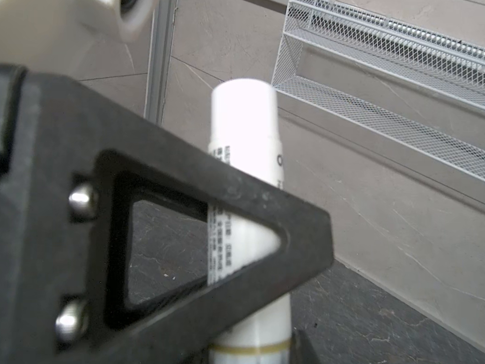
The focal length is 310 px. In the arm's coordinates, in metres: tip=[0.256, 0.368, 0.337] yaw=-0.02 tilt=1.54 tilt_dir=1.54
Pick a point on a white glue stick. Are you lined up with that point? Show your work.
White glue stick: pixel (251, 351)
Where the gripper would land, going straight down: (248, 343)
Offset right in the picture ≈ -0.003 m
Offset up in the picture ≈ -0.009 m
Picture right, in the arm's axes = (cos(yaw), sin(yaw)) = (cos(-0.02), sin(-0.02)) = (1.000, -0.020)
Picture up, in the arm's axes = (-sin(yaw), cos(yaw)) = (0.020, 1.000)
Move = offset right × picture right + offset up × picture up = -0.003 × (1.000, -0.020) + (-0.009) × (0.020, 1.000) = (-0.003, -0.009) m
Goal = tip + move = (0.256, 0.368) + (-0.003, -0.009) = (0.253, 0.359) m
Distance to move = √((-0.003)² + (-0.009)²) = 0.009 m
Lined up (within 0.02 m)? 0.009 < 0.02, so yes
